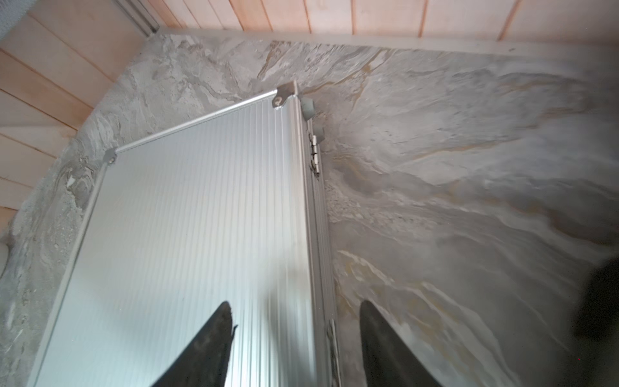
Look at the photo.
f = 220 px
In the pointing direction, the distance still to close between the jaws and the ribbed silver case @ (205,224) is 5 centimeters.
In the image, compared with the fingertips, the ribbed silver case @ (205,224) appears higher.
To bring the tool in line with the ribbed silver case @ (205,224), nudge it left.
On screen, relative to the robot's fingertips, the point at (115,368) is lower.
